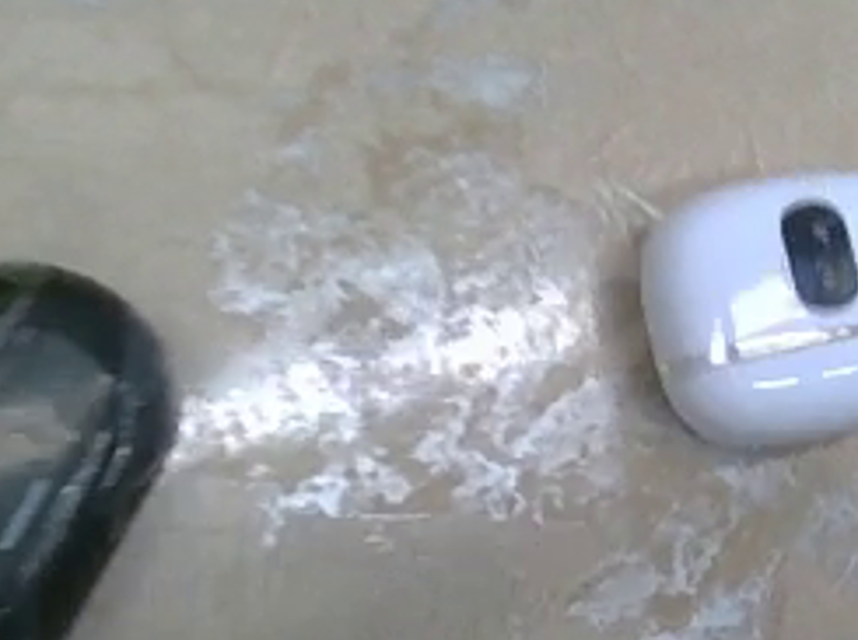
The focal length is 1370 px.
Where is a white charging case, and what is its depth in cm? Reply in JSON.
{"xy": [765, 368], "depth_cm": 22.1}
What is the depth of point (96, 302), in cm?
18.7
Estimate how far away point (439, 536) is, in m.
0.222
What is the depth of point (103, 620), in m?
0.202
